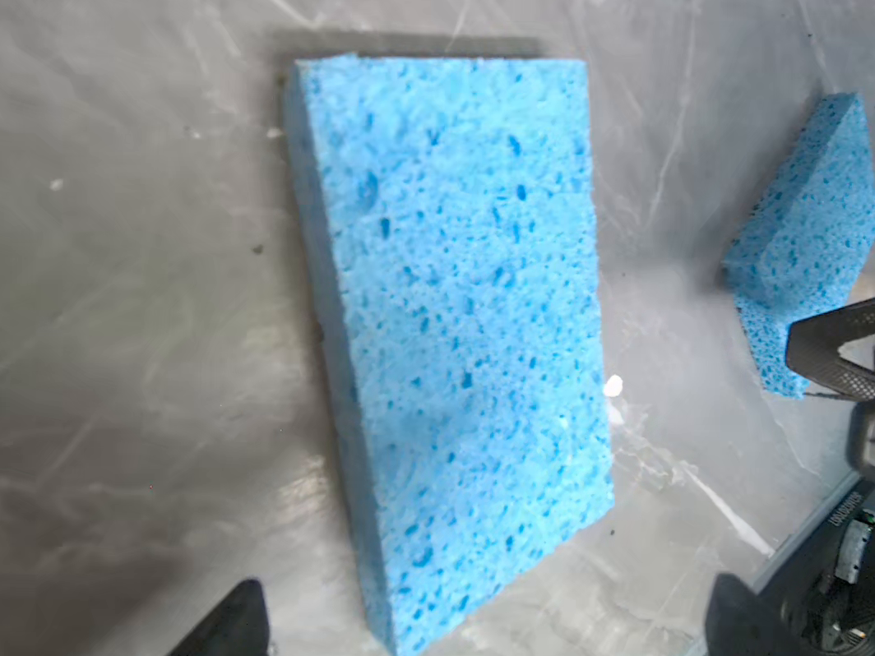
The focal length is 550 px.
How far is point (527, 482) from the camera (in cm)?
14.4
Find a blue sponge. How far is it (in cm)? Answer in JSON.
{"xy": [441, 154], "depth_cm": 11.8}
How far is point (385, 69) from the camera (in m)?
0.107
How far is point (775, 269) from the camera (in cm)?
21.9
